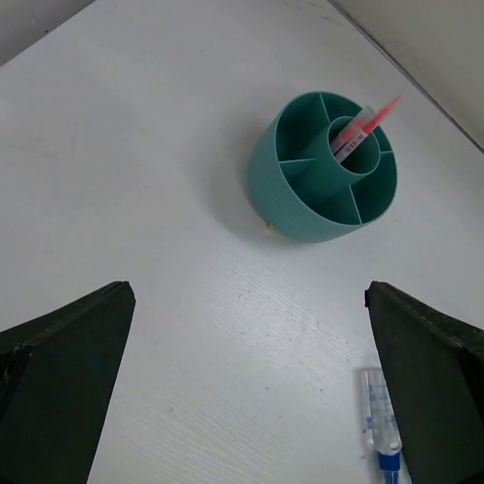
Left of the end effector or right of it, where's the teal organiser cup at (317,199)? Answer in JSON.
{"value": "right"}
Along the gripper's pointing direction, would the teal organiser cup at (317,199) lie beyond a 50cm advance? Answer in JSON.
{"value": false}
